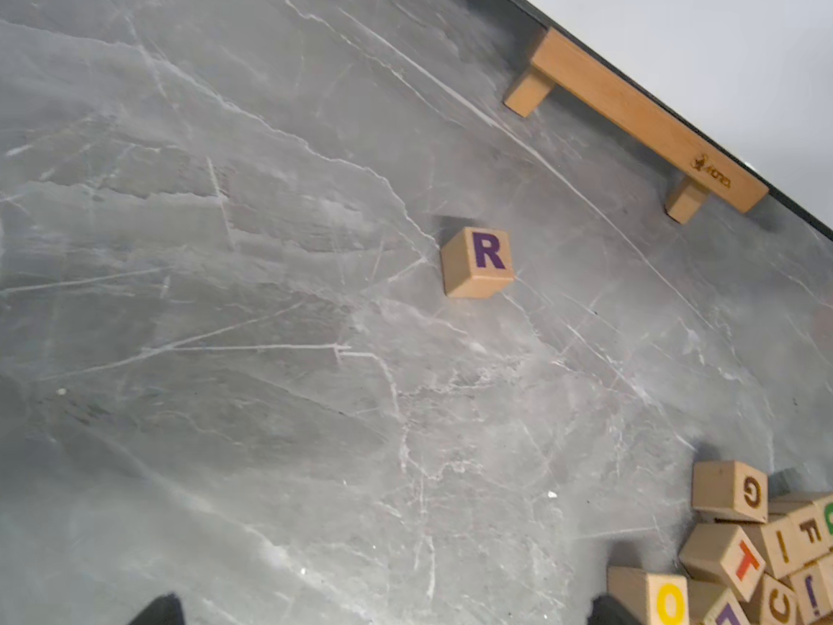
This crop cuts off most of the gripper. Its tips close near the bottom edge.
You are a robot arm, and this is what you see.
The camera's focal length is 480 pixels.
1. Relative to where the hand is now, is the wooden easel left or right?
Right
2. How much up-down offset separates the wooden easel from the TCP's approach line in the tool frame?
Up by 3.9 inches
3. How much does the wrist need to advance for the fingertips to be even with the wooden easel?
Approx. 11.3 inches
